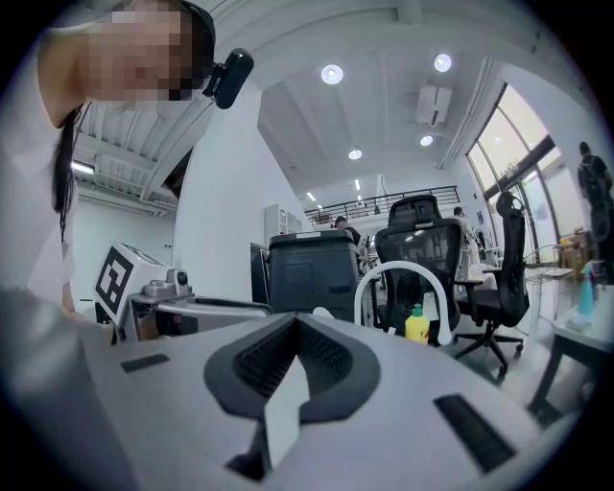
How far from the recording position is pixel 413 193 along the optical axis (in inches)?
172.21

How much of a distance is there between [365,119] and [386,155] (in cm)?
177.4

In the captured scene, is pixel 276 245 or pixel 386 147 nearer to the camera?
pixel 276 245

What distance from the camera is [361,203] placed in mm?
5598

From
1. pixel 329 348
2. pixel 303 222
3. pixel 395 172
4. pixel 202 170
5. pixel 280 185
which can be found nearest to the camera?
pixel 329 348

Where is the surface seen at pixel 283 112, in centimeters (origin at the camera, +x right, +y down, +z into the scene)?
(-51.1, -373.6, 321.9)

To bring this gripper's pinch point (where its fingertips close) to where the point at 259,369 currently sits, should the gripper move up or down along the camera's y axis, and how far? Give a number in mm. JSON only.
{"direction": "down", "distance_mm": 18}

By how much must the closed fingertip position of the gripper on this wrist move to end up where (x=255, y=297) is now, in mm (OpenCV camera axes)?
(-351, 357, 958)

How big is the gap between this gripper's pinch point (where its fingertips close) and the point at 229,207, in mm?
594

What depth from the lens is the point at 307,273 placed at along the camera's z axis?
76.4 centimetres

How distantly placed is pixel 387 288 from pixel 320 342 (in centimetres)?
84.1

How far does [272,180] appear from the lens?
2.51 metres

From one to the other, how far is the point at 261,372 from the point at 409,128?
5879mm

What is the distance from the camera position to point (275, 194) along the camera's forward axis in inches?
100.19

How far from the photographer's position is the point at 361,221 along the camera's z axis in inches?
216.46

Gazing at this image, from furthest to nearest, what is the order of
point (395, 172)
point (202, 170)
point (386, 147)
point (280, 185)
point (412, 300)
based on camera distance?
point (395, 172)
point (386, 147)
point (280, 185)
point (412, 300)
point (202, 170)

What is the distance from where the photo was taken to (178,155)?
1.40m

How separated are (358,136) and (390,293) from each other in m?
5.06

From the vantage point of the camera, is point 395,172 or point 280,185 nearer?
point 280,185

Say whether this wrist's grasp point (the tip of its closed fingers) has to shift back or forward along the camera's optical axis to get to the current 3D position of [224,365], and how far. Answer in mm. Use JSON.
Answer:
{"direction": "back", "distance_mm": 63}

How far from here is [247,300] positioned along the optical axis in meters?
0.60

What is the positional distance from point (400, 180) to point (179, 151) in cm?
626.8

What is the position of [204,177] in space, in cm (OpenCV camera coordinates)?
(-41.7, -29.1, 52.4)

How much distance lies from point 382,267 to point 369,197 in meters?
6.16

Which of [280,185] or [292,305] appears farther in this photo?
[280,185]

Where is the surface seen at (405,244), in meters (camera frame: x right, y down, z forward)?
(0.533, -0.006, 0.653)

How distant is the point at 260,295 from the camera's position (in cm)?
107.9
